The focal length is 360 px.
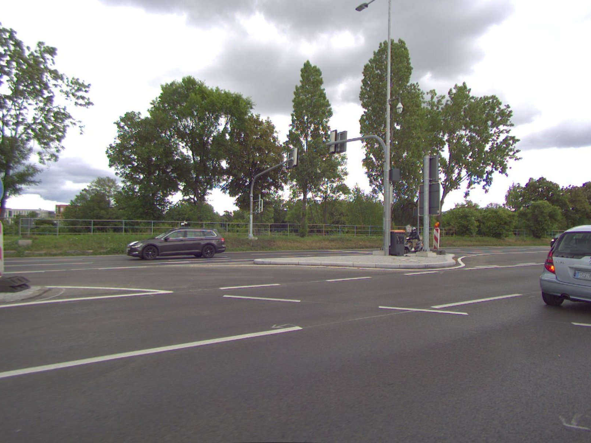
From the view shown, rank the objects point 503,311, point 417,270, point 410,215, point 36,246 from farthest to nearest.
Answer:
1. point 410,215
2. point 36,246
3. point 417,270
4. point 503,311

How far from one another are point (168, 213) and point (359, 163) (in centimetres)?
2043

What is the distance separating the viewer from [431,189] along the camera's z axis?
1610cm

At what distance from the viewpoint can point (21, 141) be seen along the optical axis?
25.5 metres

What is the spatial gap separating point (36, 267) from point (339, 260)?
35.1ft

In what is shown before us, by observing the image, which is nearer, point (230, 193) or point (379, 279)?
point (379, 279)

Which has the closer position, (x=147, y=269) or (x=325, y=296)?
(x=325, y=296)

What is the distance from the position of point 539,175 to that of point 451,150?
99.7 feet

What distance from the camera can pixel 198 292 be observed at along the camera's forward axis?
7511mm

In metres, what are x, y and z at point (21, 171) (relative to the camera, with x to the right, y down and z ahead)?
(-20.04, -3.52, 25.74)

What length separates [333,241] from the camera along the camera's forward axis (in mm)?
32186

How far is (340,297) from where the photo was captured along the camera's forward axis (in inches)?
295

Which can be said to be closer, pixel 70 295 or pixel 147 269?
pixel 70 295

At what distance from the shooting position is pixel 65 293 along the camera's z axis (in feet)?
23.3

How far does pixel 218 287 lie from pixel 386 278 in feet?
14.9

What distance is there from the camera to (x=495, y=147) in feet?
169

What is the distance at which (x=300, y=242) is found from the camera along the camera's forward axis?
30.3 m

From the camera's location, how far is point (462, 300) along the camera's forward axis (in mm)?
7356

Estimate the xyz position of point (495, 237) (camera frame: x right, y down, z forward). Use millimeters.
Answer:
(24813, 1940, 46337)

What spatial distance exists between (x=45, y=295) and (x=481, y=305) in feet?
27.3

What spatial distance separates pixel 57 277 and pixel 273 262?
263 inches

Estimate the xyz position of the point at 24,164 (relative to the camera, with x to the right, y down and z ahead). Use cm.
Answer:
(-1996, -402, 2597)

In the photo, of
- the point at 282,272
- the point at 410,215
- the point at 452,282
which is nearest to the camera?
the point at 452,282
